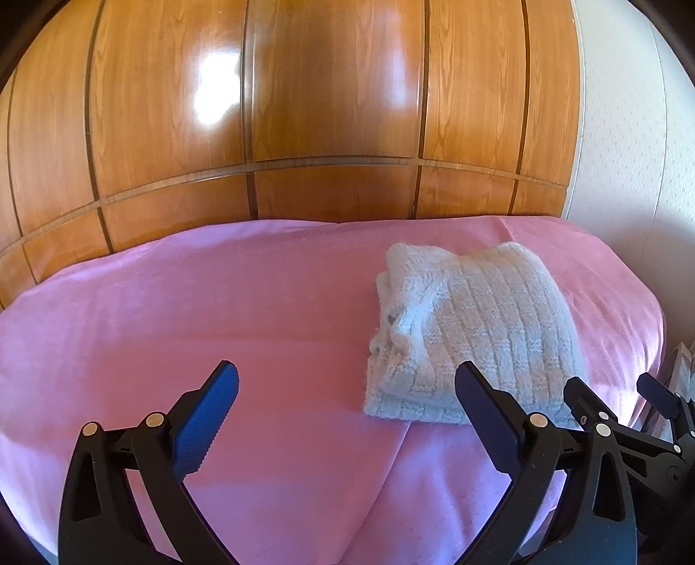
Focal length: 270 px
Q1. pixel 415,483 further than 8 centimetres from cam
Yes or no?
A1. yes

Q2. Compute the norm of the vector from the pink cover seen at 196,304 to pixel 134,360. Round it. Use a full sentence.
A2. Pixel 134,360 lies at a distance from the pink cover seen at 196,304 of about 12 centimetres.

Q3. The pink cover seen at 196,304 or pixel 279,416: which one is farther away from the camera? Use a full sentence.
A3. In terms of distance to the camera, between the pink cover seen at 196,304 and pixel 279,416 the larger belongs to the pink cover seen at 196,304.

Q4. How far is pixel 457,216 to pixel 218,102? Round it. Use a full sentence.
A4. As the crow flies, pixel 457,216 to pixel 218,102 is 66 centimetres.

Q5. So how far away from us is pixel 218,102 in this picture? Round it. Use a full sentence.
A5. From where the picture was taken, pixel 218,102 is about 38 centimetres away.

Q6. Quick one: pixel 428,337 or pixel 134,360, which is farther out from the camera? Use a full sentence.
A6. Of pixel 134,360 and pixel 428,337, the camera is farther from pixel 134,360.

